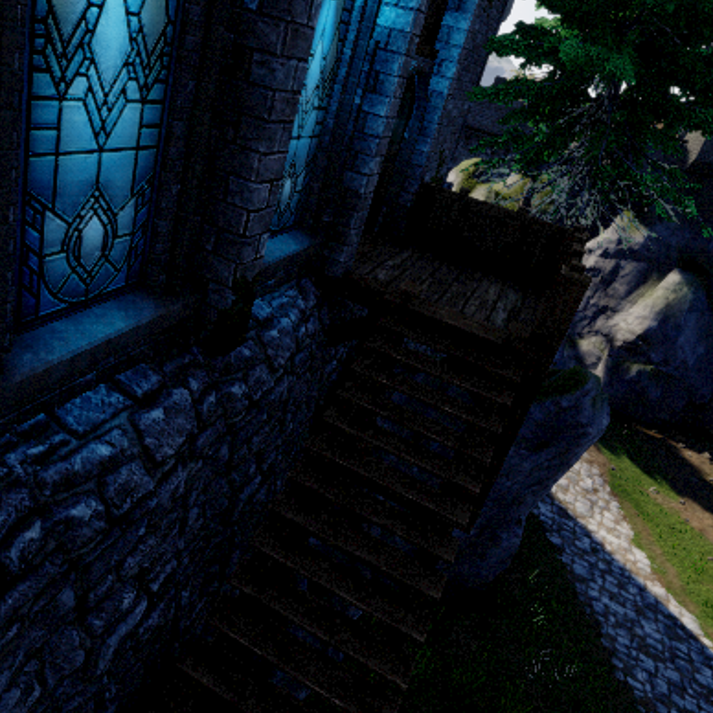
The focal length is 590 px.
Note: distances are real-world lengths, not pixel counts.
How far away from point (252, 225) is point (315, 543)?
5106mm

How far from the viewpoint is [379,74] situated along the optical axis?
687 cm

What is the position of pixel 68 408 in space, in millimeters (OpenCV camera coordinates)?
(-2106, 375, 4145)

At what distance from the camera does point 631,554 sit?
18.2 metres

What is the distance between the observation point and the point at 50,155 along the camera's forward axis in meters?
3.18

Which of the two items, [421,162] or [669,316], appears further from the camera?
[669,316]

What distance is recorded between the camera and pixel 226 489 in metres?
6.21

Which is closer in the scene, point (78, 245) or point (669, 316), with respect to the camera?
point (78, 245)

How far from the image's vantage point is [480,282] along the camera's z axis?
9819 mm

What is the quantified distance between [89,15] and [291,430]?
18.5 feet

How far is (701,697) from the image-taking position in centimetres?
1450

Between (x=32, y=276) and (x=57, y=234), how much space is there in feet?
1.01

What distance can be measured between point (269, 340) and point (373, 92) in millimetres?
3309

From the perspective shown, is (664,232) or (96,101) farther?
(664,232)

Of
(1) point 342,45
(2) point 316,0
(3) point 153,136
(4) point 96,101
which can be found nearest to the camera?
(4) point 96,101

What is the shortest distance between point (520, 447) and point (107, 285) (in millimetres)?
9031

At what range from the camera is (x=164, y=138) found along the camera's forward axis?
4.07 metres

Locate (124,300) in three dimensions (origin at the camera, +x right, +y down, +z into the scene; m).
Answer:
(-1.81, -0.44, 4.37)

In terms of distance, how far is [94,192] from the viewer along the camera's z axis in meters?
3.64

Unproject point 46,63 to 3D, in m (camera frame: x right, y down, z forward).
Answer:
(-1.66, -1.57, 2.90)

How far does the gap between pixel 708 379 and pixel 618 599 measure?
13.5m

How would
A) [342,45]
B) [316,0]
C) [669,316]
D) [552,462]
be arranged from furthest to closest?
[669,316]
[552,462]
[342,45]
[316,0]

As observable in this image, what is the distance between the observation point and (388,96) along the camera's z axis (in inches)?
273
